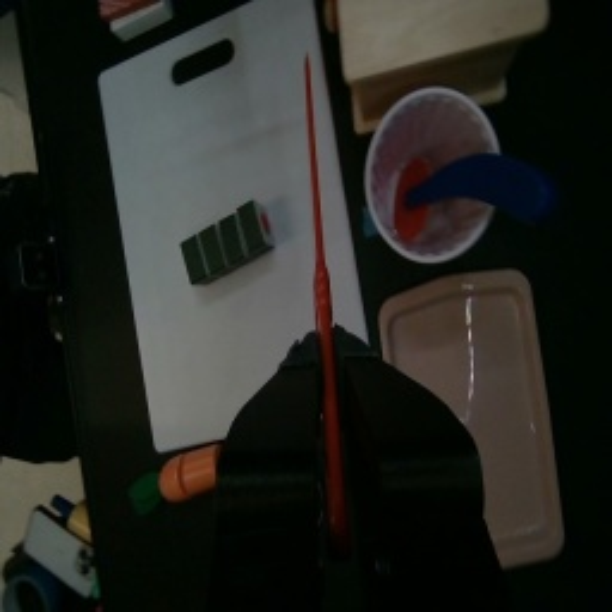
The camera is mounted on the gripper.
the pink tray located at column 476, row 386 z distance from camera: 39.1 centimeters
real distance the spot at column 519, row 316 to the pink tray located at column 476, row 386: 6.8 centimeters
the spot at column 266, row 108 distance to camera: 42.6 centimeters
depth of the spot at column 519, row 316: 38.0 centimeters
the spot at column 524, row 582 camera depth: 38.7 centimeters
the spot at column 462, row 405 z distance from camera: 39.5 centimeters
sensor-to-spot at column 371, row 223 distance: 40.8 centimeters
the spot at column 288, row 58 → the spot at column 266, row 108 length: 4.8 centimeters
